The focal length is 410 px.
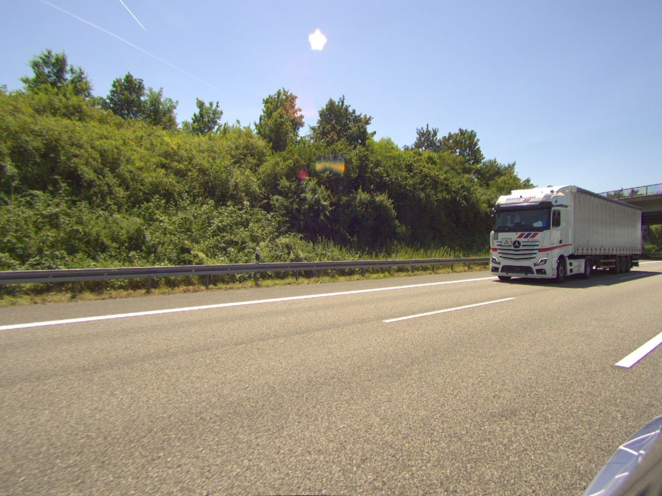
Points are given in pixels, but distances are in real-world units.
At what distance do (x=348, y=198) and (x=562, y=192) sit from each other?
11.0 meters

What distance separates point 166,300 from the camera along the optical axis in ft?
33.8

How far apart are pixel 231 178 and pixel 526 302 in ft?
50.9

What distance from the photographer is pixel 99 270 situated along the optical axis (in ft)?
36.2

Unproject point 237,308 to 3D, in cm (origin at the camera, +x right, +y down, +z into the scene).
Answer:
(-215, 133, 930)

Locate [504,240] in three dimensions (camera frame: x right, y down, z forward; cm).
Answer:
(740, -31, 1810)

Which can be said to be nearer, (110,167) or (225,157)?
(110,167)

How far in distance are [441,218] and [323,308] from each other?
2511 cm

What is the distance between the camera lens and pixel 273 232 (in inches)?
774

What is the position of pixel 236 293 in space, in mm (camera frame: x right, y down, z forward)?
(-2815, 1290, 12011)

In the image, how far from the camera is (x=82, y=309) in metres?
8.77

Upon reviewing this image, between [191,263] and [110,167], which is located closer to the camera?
[191,263]

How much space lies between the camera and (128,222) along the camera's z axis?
15.2m

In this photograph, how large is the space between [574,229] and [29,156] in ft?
75.0

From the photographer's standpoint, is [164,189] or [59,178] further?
[164,189]

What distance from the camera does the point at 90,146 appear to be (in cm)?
1690

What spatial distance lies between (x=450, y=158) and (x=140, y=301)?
122 feet

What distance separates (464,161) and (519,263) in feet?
99.3

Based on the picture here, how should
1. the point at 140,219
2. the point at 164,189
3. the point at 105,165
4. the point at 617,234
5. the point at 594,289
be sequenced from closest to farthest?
the point at 594,289, the point at 140,219, the point at 105,165, the point at 164,189, the point at 617,234

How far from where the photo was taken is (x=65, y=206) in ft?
45.4

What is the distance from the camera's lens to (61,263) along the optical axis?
1224 centimetres

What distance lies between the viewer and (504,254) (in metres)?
18.2

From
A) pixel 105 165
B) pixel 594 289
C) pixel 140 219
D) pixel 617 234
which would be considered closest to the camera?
pixel 594 289
